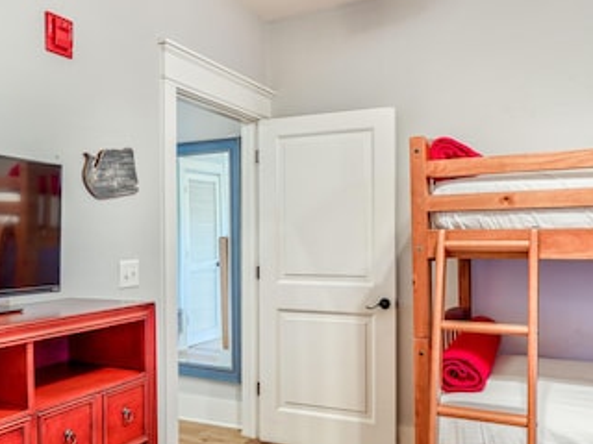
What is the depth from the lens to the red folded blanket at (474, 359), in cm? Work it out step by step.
Opposite edges: (471, 332), (471, 393)
Real span parallel to the image plane: about 24.0 cm
Span in pixels = 393 - 332 = 61 px
Focal length: about 550 px
Depth = focal length * real span / span in pixels = 550 * 24.0 / 61 = 216.4 cm
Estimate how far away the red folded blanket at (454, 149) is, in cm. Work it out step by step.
Opposite edges: (427, 155), (479, 153)
Real span parallel to the image plane: about 22.6 cm
Span in pixels = sqrt((479 - 427)^2 + (155 - 153)^2) = 52 px
Depth = focal length * real span / span in pixels = 550 * 22.6 / 52 = 239.0 cm
